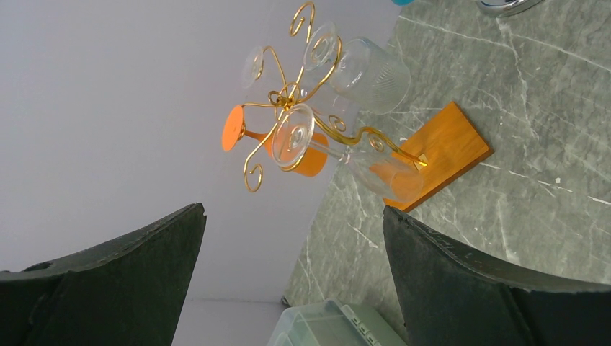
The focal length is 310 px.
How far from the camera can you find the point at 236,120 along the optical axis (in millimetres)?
490

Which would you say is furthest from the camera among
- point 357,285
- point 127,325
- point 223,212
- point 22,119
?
point 223,212

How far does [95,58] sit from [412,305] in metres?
0.60

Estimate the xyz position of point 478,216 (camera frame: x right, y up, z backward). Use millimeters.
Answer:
(277, -66, -492)

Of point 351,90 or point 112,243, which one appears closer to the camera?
point 112,243

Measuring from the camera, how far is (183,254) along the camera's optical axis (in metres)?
0.12

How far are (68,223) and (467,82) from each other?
0.77 m

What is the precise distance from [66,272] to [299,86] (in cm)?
35.9

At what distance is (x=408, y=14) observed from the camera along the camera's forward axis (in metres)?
0.72

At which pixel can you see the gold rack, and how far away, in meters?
(288, 97), 0.413 meters

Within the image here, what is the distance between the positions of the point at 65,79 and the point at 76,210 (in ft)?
0.76

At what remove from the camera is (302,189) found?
2.592ft

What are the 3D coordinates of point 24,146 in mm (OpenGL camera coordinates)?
(-455, 46, -499)

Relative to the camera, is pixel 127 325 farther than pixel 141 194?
No

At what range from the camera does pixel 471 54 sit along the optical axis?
0.57 metres

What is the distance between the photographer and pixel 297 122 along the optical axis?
1.119ft

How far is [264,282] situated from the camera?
32.78 inches

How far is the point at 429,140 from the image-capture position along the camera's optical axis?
575 millimetres
